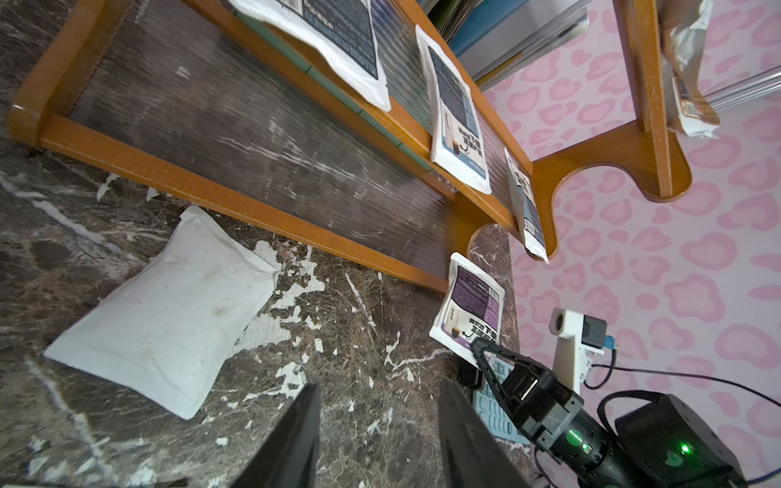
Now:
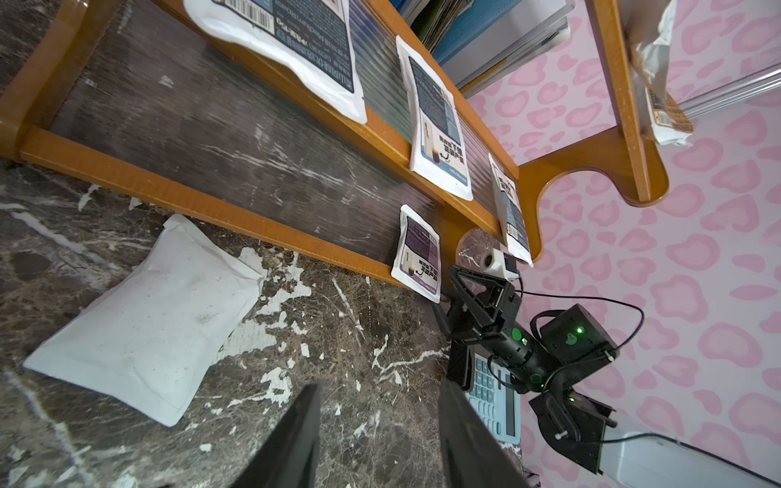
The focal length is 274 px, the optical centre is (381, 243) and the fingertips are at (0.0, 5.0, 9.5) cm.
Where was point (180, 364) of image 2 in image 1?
[197, 356]
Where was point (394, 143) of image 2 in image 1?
[415, 133]
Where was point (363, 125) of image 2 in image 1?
[386, 113]
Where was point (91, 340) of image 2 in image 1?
[110, 331]
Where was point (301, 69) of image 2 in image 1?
[328, 53]
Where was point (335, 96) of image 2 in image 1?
[360, 82]
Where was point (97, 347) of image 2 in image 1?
[116, 338]
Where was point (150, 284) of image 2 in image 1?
[167, 276]
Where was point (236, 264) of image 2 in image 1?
[251, 258]
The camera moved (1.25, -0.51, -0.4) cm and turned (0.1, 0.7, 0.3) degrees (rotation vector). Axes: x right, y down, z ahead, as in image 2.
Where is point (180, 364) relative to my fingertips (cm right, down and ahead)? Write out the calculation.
Same point in image 1: (197, 356)
Lens distortion: small
Without the rotation = (197, 356) rotated by (-0.1, -0.7, -0.3) degrees = (193, 358)
Disparity in x = 193 − 180 = 13 px
Pixels from centre = 193 − 381 = -188 px
Depth = (focal length × move right − pixels from centre × move ahead) / disparity = (274 × 1.25 − (-188) × (-0.4)) / 13 = (342.5 − 75.2) / 13 = 267.3 / 13 = 20.6 cm
Right of the camera ≈ -15.2 cm
Down from the camera ≈ 8.5 cm
From the fingertips = (right, down, depth) − fingertips = (-15.2, 8.5, 20.6) − (0.0, 5.0, 9.5) = (-15.2, 3.5, 11.1) cm
Is that point where the fingertips would close? no
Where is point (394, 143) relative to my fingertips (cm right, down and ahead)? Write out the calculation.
Same point in image 1: (415, 133)
Lens distortion: small
Without the rotation = (415, 133) rotated by (-0.1, -0.7, -0.3) degrees = (411, 134)
Disparity in x = 411 − 394 = 17 px
Pixels from centre = 411 − 381 = 30 px
Depth = (focal length × move right − pixels from centre × move ahead) / disparity = (274 × 1.25 − 30 × (-0.4)) / 17 = (342.5 − (-12)) / 17 = 354.5 / 17 = 20.9 cm
Right of the camera ≈ 1.0 cm
Down from the camera ≈ -7.1 cm
From the fingertips = (right, down, depth) − fingertips = (1.0, -7.1, 20.9) − (0.0, 5.0, 9.5) = (1.0, -12.1, 11.4) cm
Is that point where the fingertips would close? no
